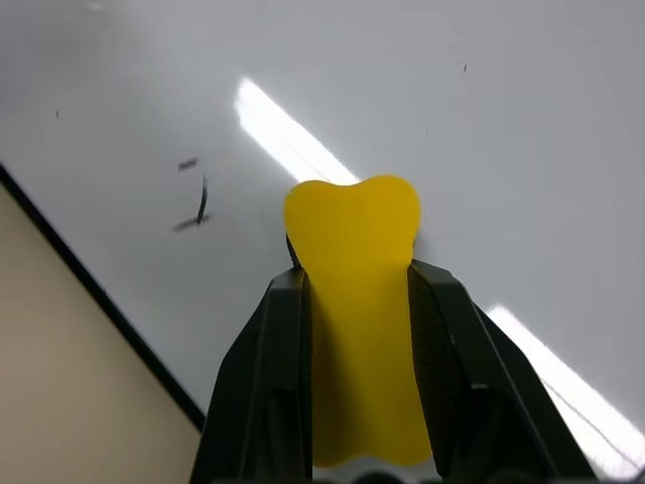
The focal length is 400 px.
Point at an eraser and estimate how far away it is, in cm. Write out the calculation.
Location: (354, 304)
Opposite edges: (351, 185), (363, 454)
Span in the image = sqrt((363 - 351)**2 + (454 - 185)**2) = 269 px
Actual span ~ 6.3 cm
Distance = focal length * actual span / span in the image = 400 * 6.3 / 269 = 9.4 cm
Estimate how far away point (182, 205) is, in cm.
13.7
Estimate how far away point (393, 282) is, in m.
0.094
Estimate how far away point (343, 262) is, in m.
0.095
